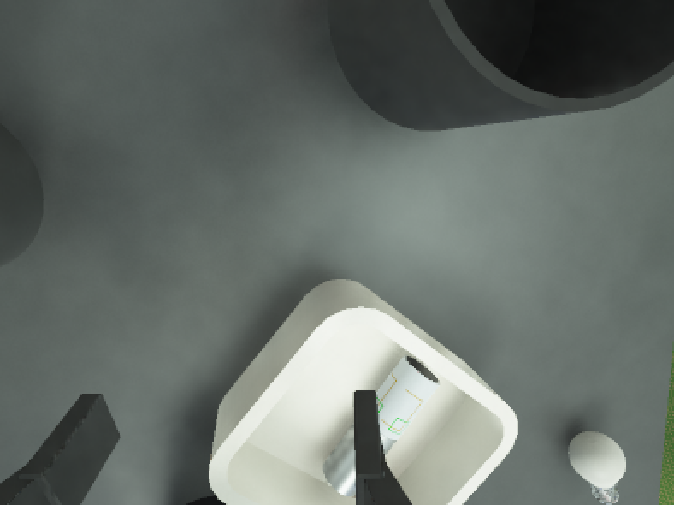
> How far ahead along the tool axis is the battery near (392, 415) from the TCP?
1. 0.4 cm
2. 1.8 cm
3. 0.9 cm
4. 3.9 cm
4
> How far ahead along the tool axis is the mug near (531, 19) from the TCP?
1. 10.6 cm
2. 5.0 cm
1
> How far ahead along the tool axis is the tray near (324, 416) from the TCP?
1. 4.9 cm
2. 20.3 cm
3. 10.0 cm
1
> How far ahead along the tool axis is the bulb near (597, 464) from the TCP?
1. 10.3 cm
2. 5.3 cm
2
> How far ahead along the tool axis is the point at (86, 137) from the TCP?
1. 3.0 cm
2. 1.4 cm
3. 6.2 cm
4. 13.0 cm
3
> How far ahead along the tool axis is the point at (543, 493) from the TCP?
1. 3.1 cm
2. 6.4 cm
2
